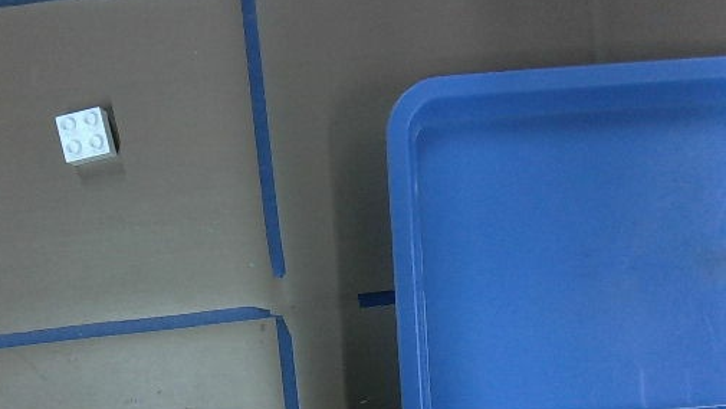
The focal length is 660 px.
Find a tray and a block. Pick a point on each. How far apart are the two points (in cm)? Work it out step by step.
Tray: at (558, 193), depth: about 46.2 cm
Block: at (85, 133), depth: about 45.8 cm
Offset in the image plane: about 33.0 cm
Depth offset = 46.2 - 45.8 = 0.4 cm
Distance = sqrt(offset in the image plane^2 + depth offset^2) = sqrt(33.0^2 + 0.4^2) = 33.0 cm
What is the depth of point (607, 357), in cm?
47.1
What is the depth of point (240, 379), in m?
0.479
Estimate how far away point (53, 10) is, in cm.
46.1
